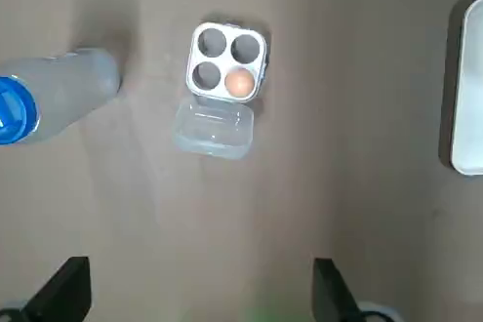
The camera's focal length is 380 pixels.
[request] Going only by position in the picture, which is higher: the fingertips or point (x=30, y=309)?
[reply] the fingertips
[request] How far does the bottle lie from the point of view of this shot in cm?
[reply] 34.9
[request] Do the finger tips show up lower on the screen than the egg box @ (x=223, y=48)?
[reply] yes
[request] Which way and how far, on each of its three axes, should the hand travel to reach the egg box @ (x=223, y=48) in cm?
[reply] right: 0.1, then up: 13.3, then forward: 40.9
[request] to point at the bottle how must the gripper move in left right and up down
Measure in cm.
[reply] left: 17.9, then up: 6.5
